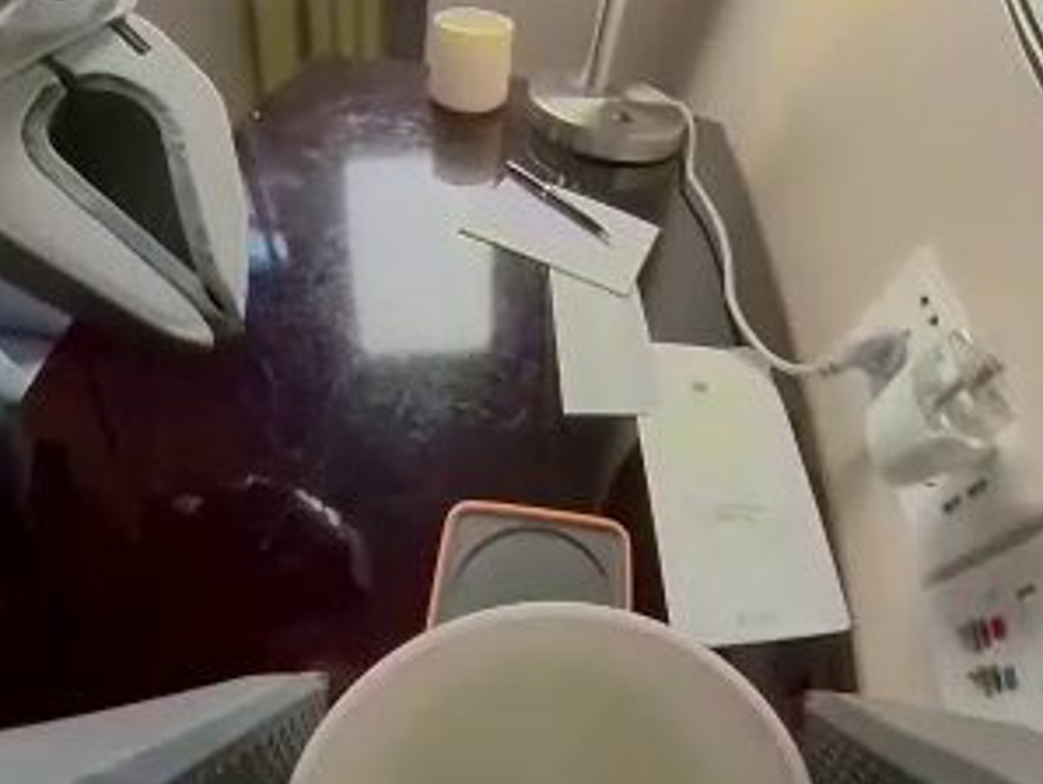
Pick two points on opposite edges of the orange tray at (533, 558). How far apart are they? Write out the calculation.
Real size ≈ 9.8 cm
Opposite edges: (435, 565), (631, 565)
Size in pixels = 631 - 435 = 196 px
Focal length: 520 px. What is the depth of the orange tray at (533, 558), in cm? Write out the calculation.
Depth = focal length × real size / size in pixels = 520 × 9.8 / 196 = 26.0 cm
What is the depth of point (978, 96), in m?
0.24
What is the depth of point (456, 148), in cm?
48.1
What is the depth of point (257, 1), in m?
0.98
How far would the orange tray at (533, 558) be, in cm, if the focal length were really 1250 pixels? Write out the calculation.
Depth = focal length × real size / size in pixels = 1250 × 9.8 / 196 = 62.5 cm
